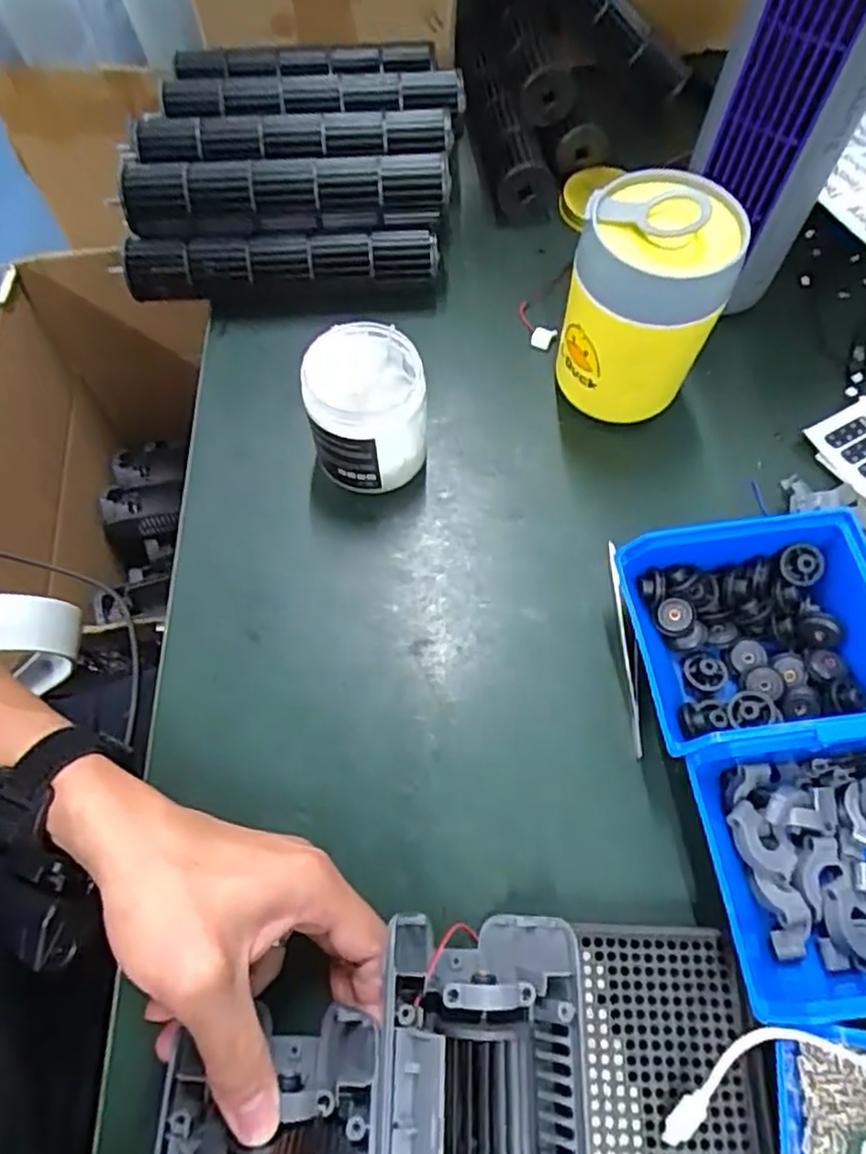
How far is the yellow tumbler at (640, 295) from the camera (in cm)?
43.8
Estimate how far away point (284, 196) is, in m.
0.472
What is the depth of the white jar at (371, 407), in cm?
44.2
